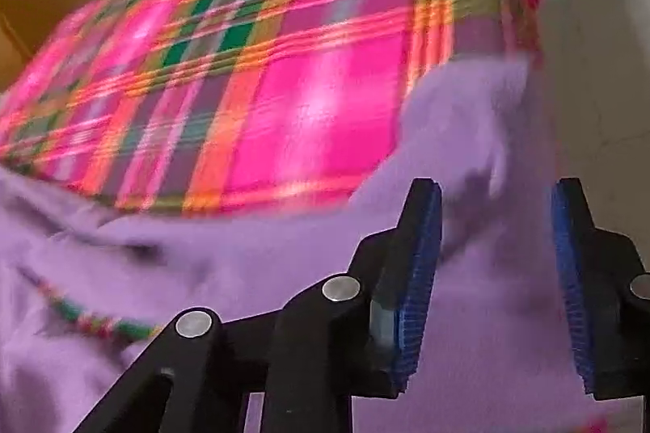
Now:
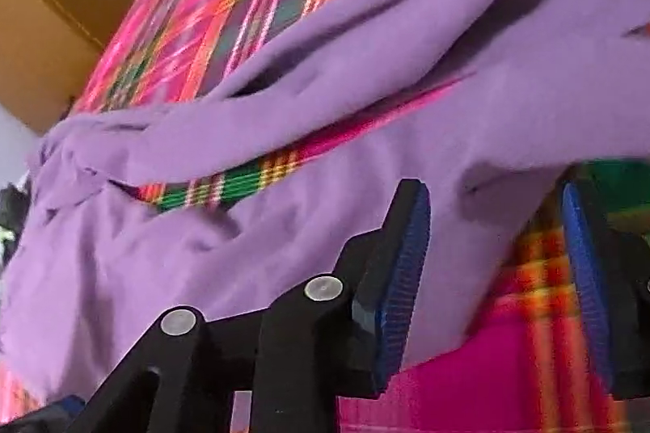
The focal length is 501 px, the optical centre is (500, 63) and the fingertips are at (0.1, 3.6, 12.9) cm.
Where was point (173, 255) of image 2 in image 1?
[72, 379]
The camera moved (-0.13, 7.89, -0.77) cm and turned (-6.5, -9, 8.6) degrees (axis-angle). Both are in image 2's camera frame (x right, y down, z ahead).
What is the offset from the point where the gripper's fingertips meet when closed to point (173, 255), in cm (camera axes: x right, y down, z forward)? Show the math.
Match in image 1: (72, 379)
Lens distortion: too large to triangulate
Depth by eye ≈ 21.2 cm
Right of the camera ≈ -17.6 cm
Down from the camera ≈ 10.3 cm
From the fingertips = (right, down, depth) − fingertips = (-17.6, 10.3, 21.2) − (0.1, 3.6, 12.9) = (-17.7, 6.7, 8.3) cm
Between the fingers? no
